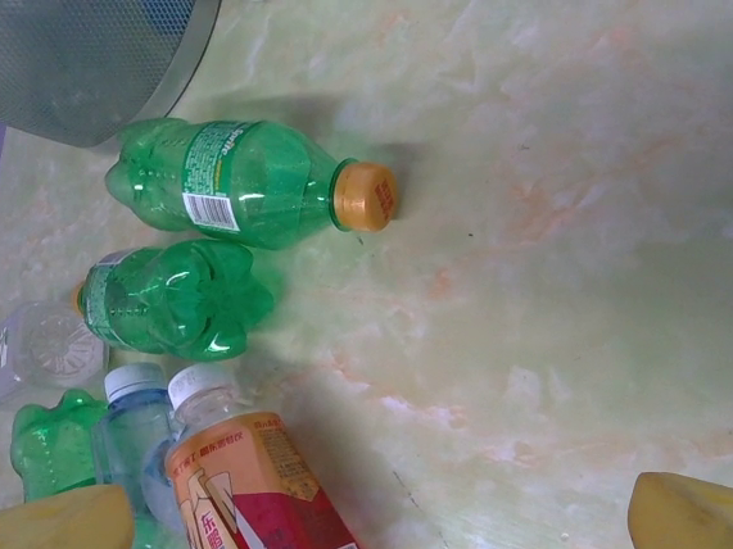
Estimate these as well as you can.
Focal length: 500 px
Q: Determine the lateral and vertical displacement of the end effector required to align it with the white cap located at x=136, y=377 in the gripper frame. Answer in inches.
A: 5.3 inches left; 3.2 inches down
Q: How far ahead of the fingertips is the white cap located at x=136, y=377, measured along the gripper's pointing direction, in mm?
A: Approximately 170 millimeters
